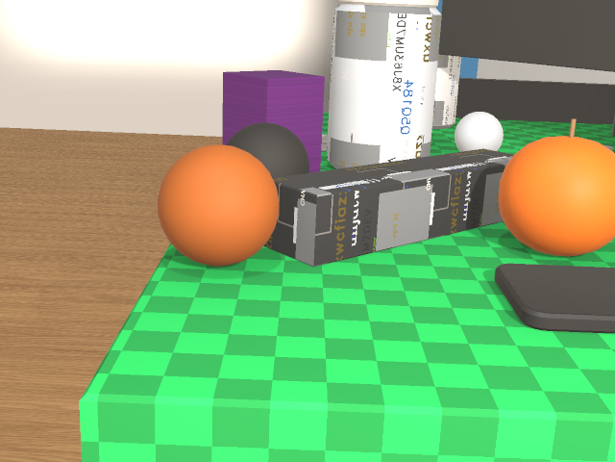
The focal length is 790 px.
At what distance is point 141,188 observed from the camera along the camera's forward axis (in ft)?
11.70

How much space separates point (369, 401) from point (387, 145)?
14.39 inches

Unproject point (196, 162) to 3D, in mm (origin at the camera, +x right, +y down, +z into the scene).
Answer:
(-53, -33, 379)

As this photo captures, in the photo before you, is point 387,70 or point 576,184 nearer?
point 576,184

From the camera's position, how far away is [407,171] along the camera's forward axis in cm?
46.3

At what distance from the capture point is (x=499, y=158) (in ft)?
1.70

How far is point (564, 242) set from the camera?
0.42 m

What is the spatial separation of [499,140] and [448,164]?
22.5 centimetres

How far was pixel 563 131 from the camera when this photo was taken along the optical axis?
2.972 feet

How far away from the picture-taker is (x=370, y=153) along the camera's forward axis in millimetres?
618

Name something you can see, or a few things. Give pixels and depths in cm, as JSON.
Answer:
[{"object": "box", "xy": [385, 205], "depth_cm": 43.3}, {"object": "jar", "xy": [382, 81], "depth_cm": 60.1}]

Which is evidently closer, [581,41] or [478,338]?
[478,338]

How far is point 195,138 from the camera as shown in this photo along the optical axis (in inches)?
191.59

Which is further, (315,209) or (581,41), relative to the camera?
(581,41)

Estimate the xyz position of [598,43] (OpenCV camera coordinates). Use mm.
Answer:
(251, -161, 684)

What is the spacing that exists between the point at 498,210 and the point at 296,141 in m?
0.14

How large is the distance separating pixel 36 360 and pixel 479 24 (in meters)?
1.46

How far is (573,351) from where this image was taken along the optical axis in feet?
1.05
